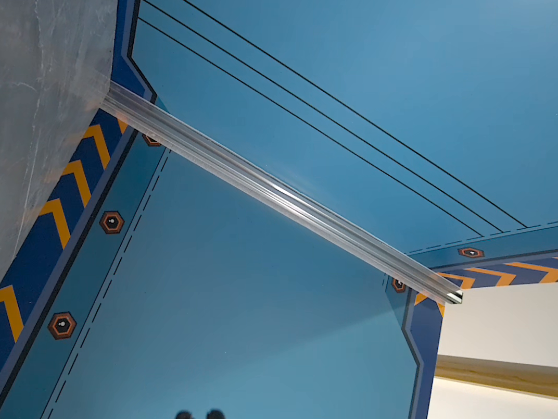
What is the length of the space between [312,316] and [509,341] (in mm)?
646

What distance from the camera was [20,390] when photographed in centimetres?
48.2

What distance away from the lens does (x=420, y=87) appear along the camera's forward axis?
0.523m

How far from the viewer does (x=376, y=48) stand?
1.600 ft

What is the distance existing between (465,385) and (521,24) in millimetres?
1038

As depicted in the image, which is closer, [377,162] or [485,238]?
[377,162]

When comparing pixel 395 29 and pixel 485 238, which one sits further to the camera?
pixel 485 238

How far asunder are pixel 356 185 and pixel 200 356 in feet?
1.442

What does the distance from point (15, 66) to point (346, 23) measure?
37.4 centimetres

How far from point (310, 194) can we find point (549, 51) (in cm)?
43.9

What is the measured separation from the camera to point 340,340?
0.819m

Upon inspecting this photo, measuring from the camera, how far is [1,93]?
0.249m

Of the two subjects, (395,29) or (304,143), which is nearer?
(395,29)

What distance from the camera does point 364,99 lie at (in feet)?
1.834

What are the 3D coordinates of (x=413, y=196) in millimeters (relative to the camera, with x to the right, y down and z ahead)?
(235, -20, 725)

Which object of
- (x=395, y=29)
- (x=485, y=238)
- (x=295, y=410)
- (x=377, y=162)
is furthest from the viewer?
(x=485, y=238)

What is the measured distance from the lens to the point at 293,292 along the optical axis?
2.583 feet

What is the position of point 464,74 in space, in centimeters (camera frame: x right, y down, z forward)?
(21.3, -15.0, 49.5)

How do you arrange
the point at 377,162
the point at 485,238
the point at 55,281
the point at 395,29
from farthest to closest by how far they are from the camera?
the point at 485,238 → the point at 377,162 → the point at 55,281 → the point at 395,29

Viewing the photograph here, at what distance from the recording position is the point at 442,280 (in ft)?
3.185

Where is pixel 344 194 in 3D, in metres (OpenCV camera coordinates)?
(0.125, -0.027, 0.781)

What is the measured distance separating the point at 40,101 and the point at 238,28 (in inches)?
11.34

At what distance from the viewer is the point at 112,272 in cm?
60.1
